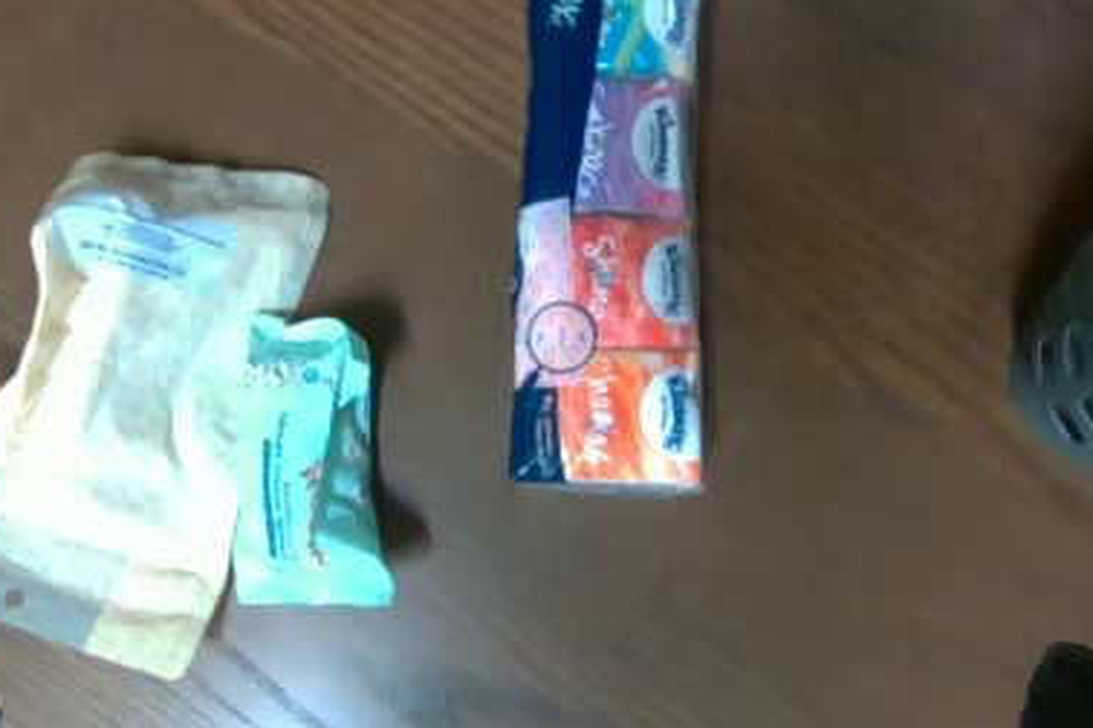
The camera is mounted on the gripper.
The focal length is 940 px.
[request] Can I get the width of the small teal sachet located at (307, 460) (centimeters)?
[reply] Maybe 6.0 centimeters.
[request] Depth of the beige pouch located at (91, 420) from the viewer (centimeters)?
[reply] It's about 39.5 centimeters away.
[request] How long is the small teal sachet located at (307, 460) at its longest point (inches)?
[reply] It comes to about 4.8 inches.
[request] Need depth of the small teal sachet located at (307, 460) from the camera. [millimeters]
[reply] About 382 millimeters from the camera.
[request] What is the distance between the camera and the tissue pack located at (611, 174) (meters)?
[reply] The depth is 0.368 meters.
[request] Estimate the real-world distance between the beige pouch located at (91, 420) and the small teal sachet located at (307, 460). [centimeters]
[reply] 9.5 centimeters or so.
